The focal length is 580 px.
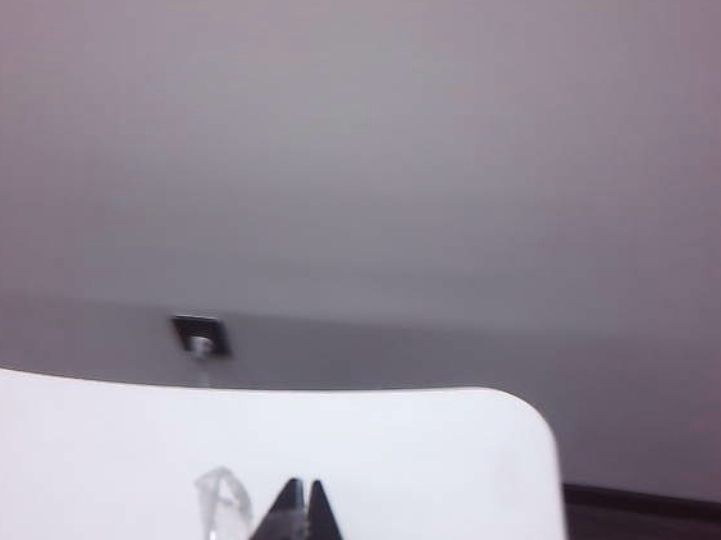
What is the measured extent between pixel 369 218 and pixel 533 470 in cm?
43.0

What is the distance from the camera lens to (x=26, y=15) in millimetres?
646

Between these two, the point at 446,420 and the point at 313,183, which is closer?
the point at 446,420

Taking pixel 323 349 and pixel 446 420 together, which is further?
pixel 323 349

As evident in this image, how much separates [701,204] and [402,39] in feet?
1.34

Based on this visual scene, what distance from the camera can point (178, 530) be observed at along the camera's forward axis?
41.2 centimetres

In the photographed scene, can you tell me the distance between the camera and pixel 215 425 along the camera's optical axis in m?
0.48

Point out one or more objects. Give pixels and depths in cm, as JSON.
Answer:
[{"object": "white tabletop", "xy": [428, 474], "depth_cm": 43.4}, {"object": "small black square fitting", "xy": [200, 334], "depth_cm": 97.8}]

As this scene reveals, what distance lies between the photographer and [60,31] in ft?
2.15

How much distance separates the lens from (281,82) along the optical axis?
2.215 feet

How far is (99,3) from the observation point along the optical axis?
630 millimetres

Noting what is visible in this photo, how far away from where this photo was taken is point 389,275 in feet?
2.77

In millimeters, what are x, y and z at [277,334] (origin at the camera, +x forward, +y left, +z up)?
(955, 137, -106)

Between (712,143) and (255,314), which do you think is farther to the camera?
(255,314)

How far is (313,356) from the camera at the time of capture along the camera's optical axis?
980 millimetres

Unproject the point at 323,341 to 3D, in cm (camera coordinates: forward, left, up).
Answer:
(95.0, 6.1, -11.6)

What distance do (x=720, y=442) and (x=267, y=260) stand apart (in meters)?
0.79

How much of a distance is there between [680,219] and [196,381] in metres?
0.82
